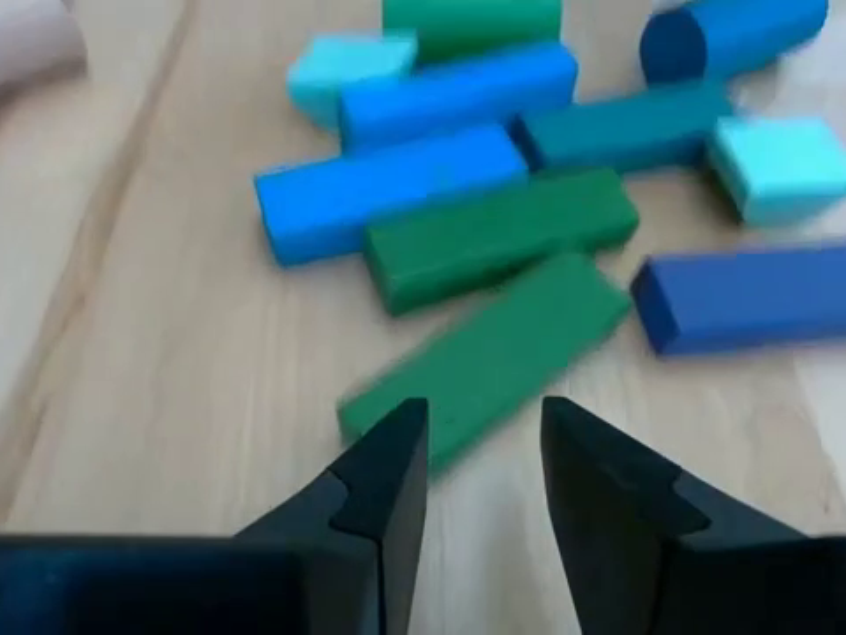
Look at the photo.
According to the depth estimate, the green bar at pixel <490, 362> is 0.13 meters from the camera.
